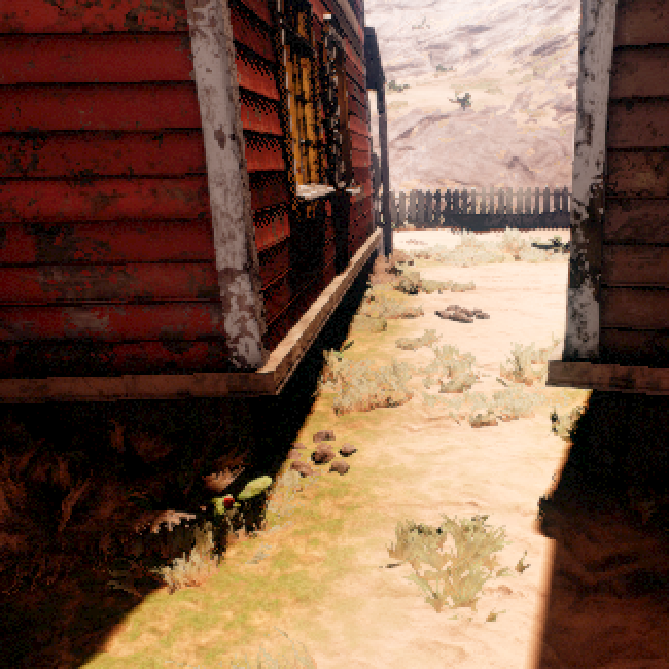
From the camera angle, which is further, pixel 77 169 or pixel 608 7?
pixel 77 169

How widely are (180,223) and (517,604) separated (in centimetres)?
255

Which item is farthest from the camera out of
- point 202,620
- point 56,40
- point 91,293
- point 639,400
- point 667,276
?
point 91,293

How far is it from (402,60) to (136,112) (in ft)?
121

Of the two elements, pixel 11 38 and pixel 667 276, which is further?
pixel 11 38

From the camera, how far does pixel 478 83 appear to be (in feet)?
90.1

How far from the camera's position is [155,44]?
352 centimetres

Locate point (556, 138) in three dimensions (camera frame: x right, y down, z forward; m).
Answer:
(7.67, -6.61, 22.11)

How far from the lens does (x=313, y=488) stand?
3.82 metres

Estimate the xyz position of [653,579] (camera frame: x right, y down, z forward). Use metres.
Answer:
(1.40, 1.08, 2.62)

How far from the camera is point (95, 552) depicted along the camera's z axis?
3.15 metres

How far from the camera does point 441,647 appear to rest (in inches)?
94.5

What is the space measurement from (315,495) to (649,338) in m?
2.01

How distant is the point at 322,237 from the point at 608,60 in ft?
11.3

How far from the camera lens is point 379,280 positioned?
987 centimetres

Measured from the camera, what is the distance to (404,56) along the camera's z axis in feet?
125

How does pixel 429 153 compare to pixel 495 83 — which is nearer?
pixel 429 153

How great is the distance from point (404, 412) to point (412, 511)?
4.85 feet

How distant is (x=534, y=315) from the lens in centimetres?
773

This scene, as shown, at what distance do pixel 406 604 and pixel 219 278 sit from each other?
1.97 m

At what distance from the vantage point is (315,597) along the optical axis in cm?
279

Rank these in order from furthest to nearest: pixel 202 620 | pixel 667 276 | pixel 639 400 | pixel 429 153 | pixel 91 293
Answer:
pixel 429 153, pixel 91 293, pixel 639 400, pixel 667 276, pixel 202 620

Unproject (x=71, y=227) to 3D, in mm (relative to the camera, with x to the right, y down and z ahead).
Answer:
(-1315, -529, 3813)
